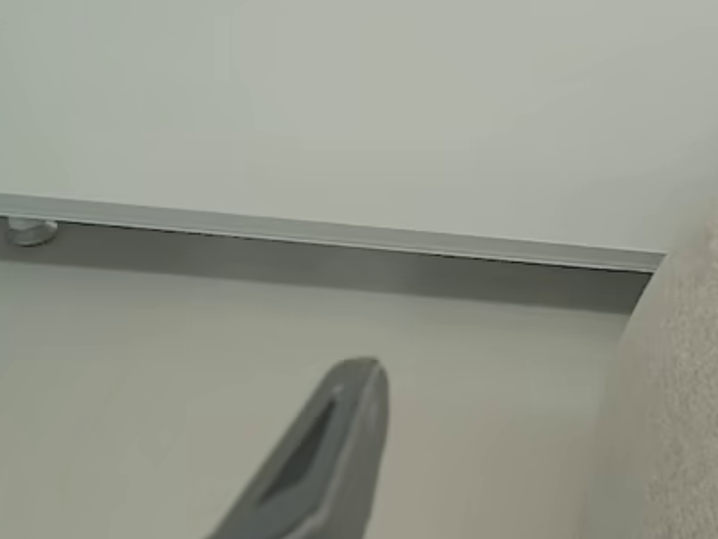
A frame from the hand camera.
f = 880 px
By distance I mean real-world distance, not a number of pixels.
The segment joining the spot at [359, 224] and the spot at [63, 196] has a length of 223 millimetres.
The camera sees the spot at [273, 124] at a depth of 658 millimetres.
Measured from the camera, the spot at [63, 196] is 726 millimetres away.
Judging by eye, the spot at [61, 113] is 685 millimetres from the camera.
